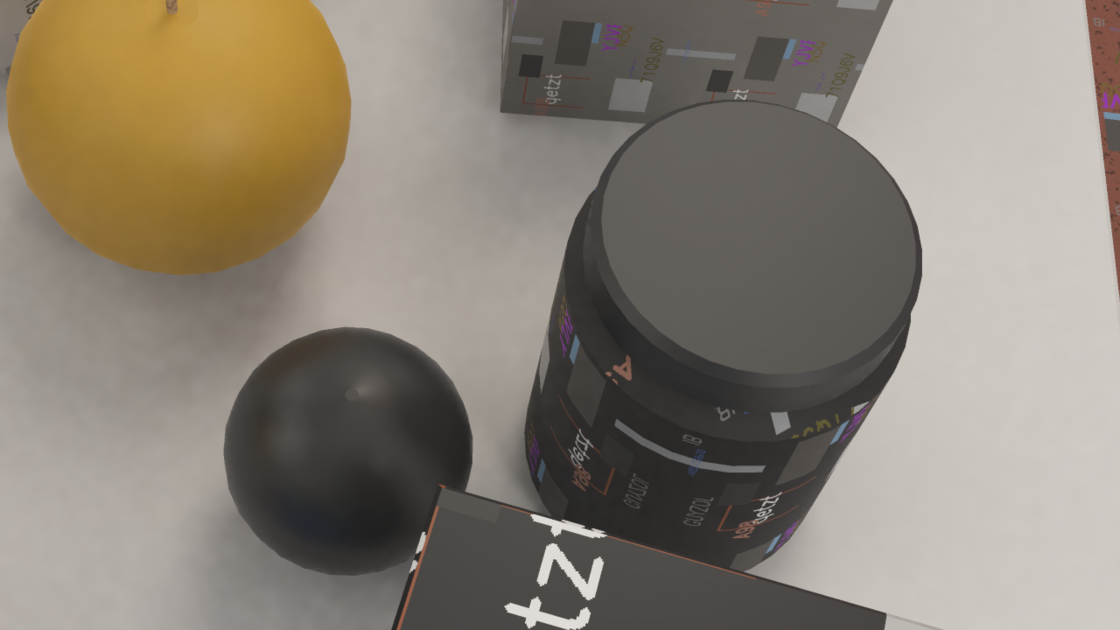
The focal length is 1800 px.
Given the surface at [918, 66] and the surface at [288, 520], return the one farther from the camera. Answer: The surface at [918, 66].
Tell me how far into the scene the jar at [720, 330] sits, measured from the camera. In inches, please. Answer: 13.8 inches.
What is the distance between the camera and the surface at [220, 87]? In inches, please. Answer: 16.0 inches.
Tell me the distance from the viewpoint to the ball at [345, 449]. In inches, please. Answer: 15.2 inches.
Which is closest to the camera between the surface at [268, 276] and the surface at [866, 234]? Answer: The surface at [866, 234].
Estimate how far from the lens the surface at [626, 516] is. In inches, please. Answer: 16.0 inches.
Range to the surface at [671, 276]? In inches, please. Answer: 14.0 inches.
